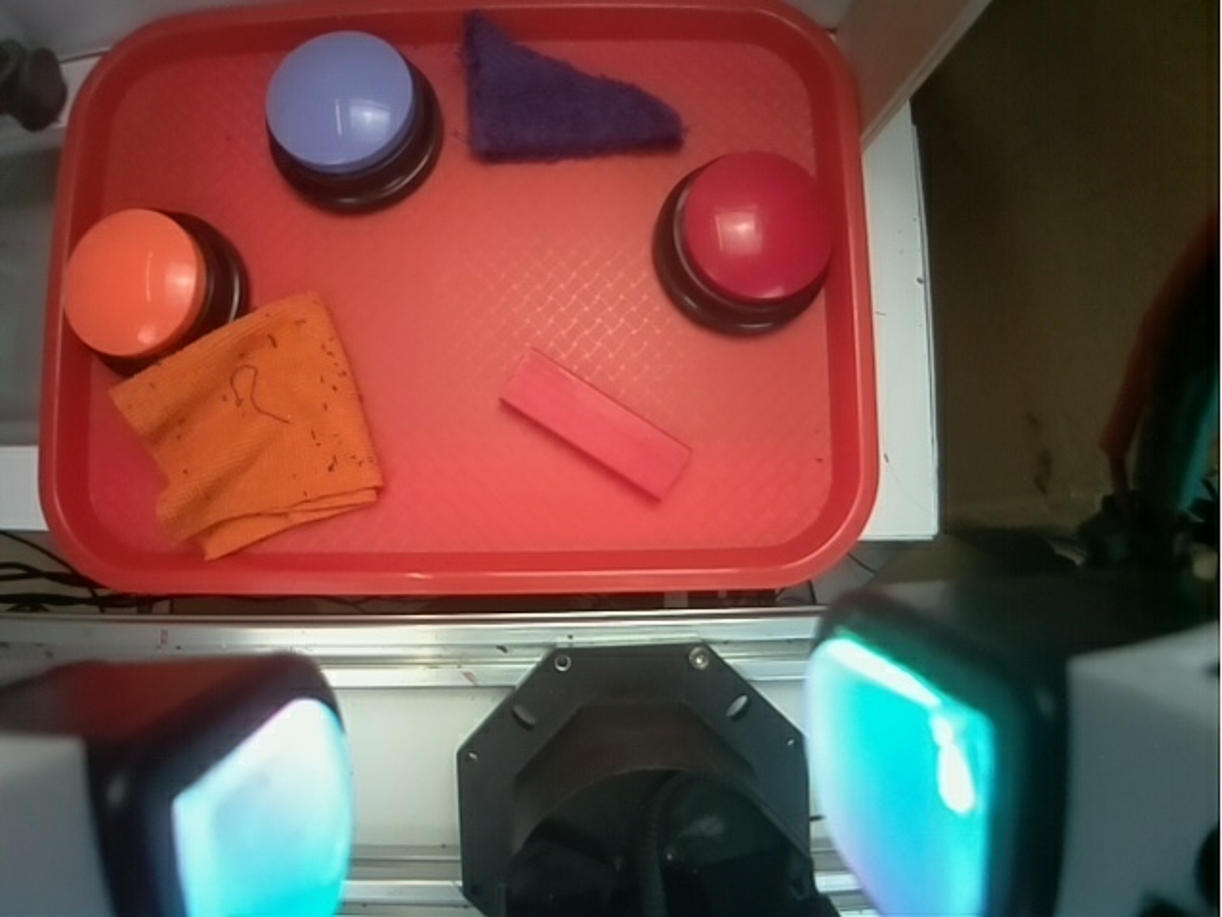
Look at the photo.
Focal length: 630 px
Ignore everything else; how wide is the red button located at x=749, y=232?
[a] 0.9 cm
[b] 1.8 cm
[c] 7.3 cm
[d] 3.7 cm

c

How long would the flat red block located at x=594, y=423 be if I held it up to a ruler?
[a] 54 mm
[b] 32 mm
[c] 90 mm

c

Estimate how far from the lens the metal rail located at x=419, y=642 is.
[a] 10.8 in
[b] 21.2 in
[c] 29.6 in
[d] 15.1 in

a

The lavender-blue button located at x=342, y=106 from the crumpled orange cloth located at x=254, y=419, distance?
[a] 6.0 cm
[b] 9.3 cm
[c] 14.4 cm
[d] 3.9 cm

c

